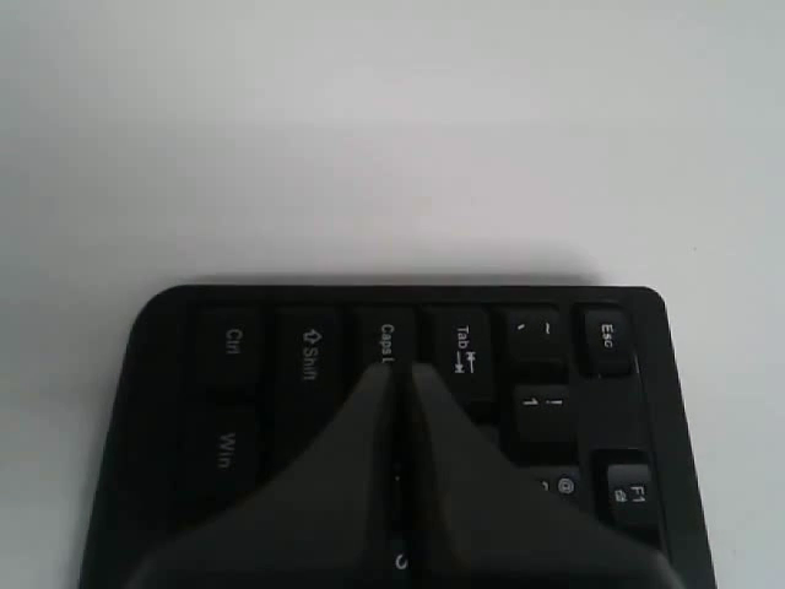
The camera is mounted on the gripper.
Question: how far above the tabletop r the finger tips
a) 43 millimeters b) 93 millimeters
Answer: a

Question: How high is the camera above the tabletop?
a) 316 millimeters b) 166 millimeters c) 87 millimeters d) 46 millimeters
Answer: b

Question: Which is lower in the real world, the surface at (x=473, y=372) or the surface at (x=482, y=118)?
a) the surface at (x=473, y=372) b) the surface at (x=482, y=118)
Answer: b

